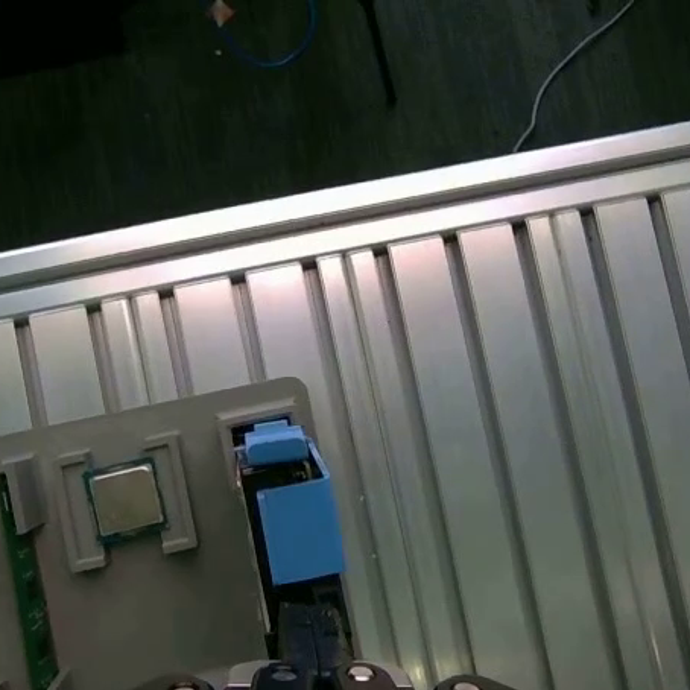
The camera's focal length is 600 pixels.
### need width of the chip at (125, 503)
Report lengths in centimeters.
Approximately 3.2 centimeters

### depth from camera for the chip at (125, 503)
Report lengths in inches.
Approximately 11.7 inches

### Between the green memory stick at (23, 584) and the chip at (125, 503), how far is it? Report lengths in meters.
Approximately 0.061 meters

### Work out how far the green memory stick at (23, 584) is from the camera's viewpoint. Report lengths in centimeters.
Approximately 28.9 centimeters

